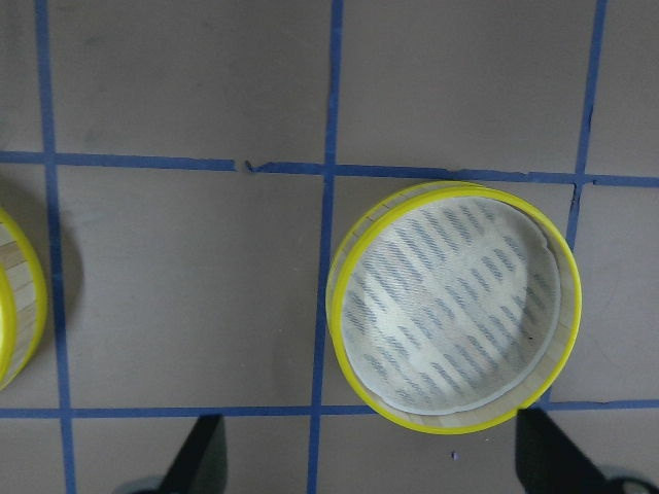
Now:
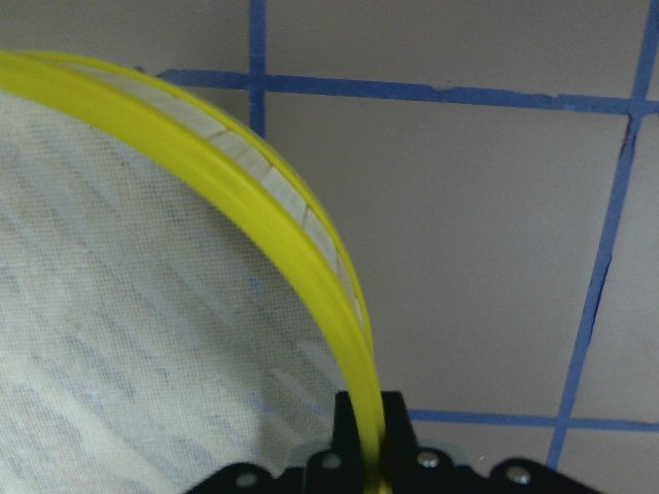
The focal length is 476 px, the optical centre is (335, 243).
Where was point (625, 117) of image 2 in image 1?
[572, 186]
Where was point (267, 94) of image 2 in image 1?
[335, 173]
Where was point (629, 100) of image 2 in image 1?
[574, 174]
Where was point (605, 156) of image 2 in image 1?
[561, 212]
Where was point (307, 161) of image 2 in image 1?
[361, 218]
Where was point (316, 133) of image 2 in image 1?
[368, 199]
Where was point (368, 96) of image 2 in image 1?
[404, 174]
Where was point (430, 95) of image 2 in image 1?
[446, 173]
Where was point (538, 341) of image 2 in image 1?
[523, 343]
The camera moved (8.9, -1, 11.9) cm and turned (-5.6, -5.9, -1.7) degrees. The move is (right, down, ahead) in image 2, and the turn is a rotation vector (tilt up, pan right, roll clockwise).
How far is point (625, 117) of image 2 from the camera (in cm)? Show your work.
Same point in image 1: (572, 186)
Lens distortion: small
With the camera's turn undone = (572, 186) rotated by (5.6, 5.9, 1.7) degrees = (644, 142)
Disparity in y = 142 - 117 = 25 px
Pixels from centre = 142 - 243 = -101 px
Depth = (focal length * move down - pixels from centre * move ahead) / disparity = (476 * (-1) - (-101) * 11.9) / 25 = (-476 - (-1201.9)) / 25 = 725.9 / 25 = 29.0 cm
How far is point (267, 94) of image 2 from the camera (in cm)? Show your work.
Same point in image 1: (335, 173)
Lens distortion: small
With the camera's turn undone = (335, 173) rotated by (5.6, 5.9, 1.7) degrees = (388, 125)
Disparity in x = 388 - 267 = 121 px
Pixels from centre = 388 - 335 = 53 px
Depth = (focal length * move right - pixels from centre * move ahead) / disparity = (476 * 8.9 - 53 * 11.9) / 121 = (4236.4 - 630.7) / 121 = 3605.7 / 121 = 29.8 cm
